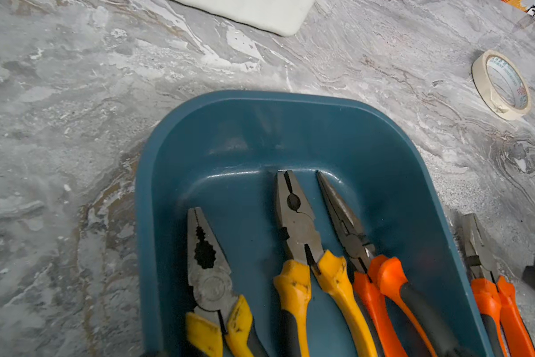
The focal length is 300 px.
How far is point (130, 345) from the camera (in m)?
0.150
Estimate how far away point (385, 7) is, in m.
0.358
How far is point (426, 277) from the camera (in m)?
0.183
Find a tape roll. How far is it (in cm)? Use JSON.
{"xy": [501, 86], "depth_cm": 41.2}
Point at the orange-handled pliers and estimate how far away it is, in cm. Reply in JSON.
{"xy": [380, 276], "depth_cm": 18.5}
